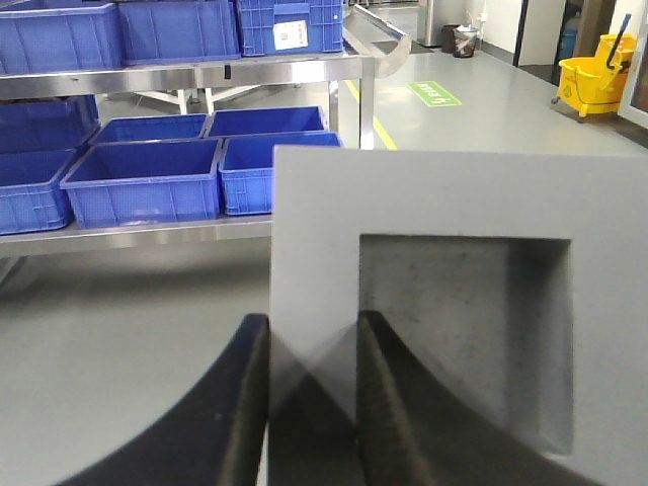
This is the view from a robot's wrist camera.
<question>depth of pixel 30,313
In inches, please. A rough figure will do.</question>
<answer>Around 72 inches.</answer>
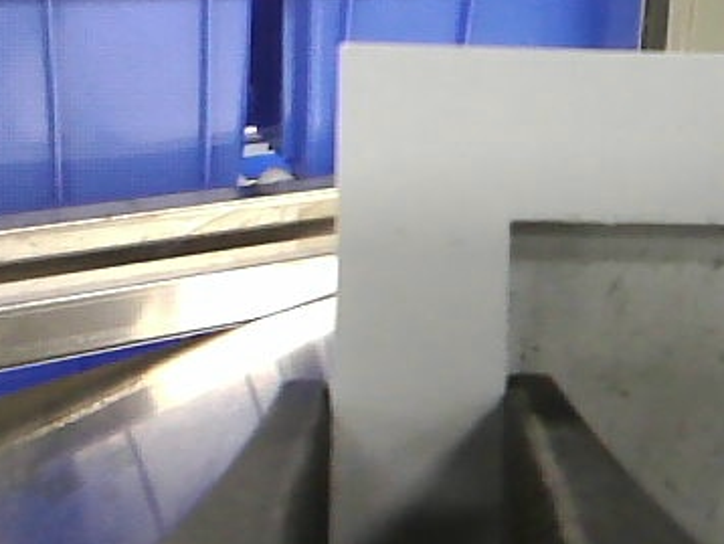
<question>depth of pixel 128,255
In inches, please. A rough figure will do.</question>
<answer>Around 26 inches.</answer>
